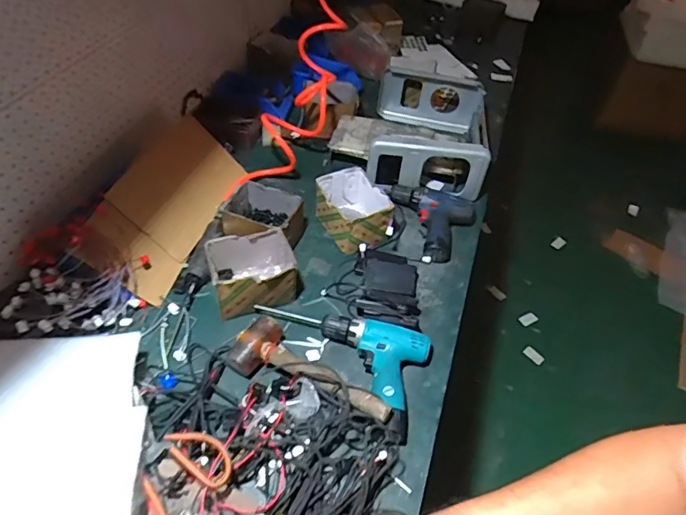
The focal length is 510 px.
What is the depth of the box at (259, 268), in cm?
91.3
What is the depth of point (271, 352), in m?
0.767
